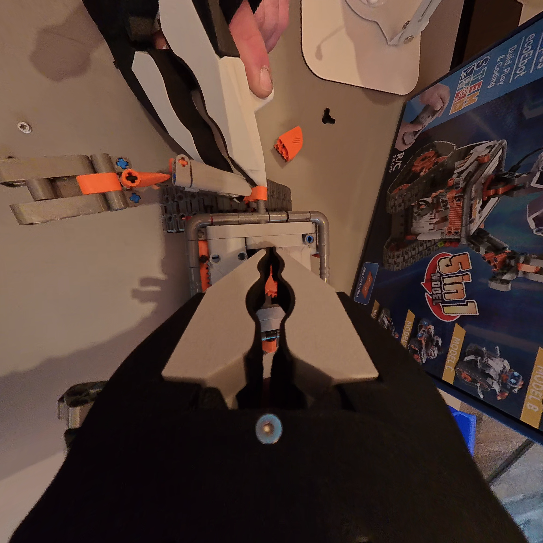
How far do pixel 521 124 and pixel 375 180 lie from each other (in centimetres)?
13.7

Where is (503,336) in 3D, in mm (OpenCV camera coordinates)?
(164, 46, 161)

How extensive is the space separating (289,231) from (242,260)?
37 mm

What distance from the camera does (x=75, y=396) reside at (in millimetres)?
96

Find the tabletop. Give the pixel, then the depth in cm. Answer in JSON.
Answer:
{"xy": [73, 249], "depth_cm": 21.3}

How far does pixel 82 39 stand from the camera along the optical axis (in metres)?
0.200

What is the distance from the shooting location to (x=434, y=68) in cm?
31.3

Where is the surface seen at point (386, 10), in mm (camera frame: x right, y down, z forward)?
(139, -314, 275)

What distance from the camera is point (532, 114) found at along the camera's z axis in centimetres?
17.7

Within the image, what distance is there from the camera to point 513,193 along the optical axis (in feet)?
0.575

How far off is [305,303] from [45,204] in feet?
0.334

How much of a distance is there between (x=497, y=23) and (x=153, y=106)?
0.518 metres

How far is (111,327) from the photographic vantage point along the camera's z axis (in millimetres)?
229

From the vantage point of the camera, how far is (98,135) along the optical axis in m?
0.210

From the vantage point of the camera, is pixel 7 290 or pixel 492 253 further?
pixel 7 290

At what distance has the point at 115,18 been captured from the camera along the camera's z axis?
4.97 inches

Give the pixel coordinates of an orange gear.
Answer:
(270, 286)

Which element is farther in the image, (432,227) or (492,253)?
(432,227)

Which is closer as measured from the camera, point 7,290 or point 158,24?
point 158,24
